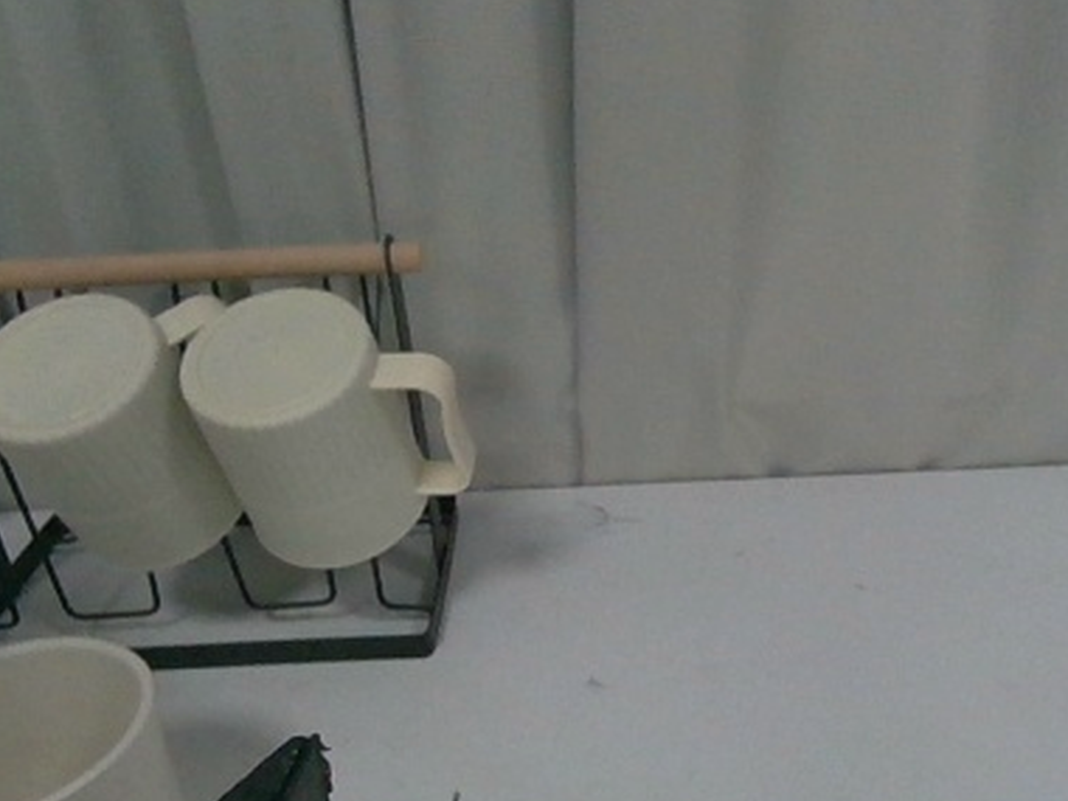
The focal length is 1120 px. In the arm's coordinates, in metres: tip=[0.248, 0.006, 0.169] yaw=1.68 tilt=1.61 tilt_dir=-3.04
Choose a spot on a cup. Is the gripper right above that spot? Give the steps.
Cup: at (299, 406)
Spot straight below the gripper: below the image
Gap right in the image ≈ -0.144 m
Gap up in the image ≈ 0.314 m
Image right, in the arm's axes = (cos(yaw), sin(yaw)) = (cos(1.68), sin(1.68)) = (-0.109, 0.994)
Image up, in the arm's axes = (-sin(yaw), cos(yaw)) = (-0.994, -0.109)
Move = gap right × image right + gap up × image up = -0.144 × (-0.109, 0.994) + 0.314 × (-0.994, -0.109) = (-0.296, -0.177) m
Goal = tip + move = (0.248, 0.006) + (-0.296, -0.177) = (-0.048, -0.171) m
Distance to move = √((-0.296)² + (-0.177)²) = 0.345 m
Lined up (within 0.02 m)? 0.345 ≥ 0.02, so no
